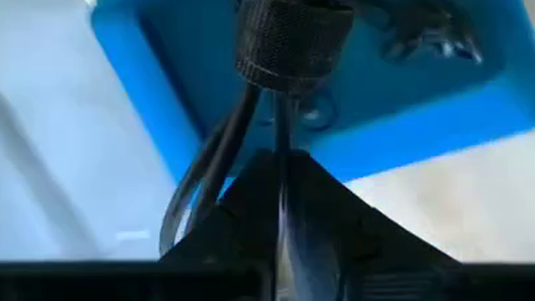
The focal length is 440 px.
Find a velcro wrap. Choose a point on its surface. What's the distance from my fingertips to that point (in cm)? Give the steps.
Where the fingertips would meet: pixel (288, 177), depth ≈ 11.0 cm
Velcro wrap: pixel (291, 35), depth ≈ 7.9 cm
Forward = object depth - fingertip depth = 7.9 - 11.0 = -3.1 cm
Right of the fingertips ≈ -0.2 cm
Down from the fingertips ≈ -3.1 cm
Total distance = √(forward² + right² + down²) = √((-3.1)² + (-0.2)² + (-3.1)²) = 4.4 cm
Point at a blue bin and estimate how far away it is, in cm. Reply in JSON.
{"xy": [423, 108], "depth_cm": 30.5}
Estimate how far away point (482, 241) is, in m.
0.344
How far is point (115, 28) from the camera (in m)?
0.331
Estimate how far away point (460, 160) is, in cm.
32.8
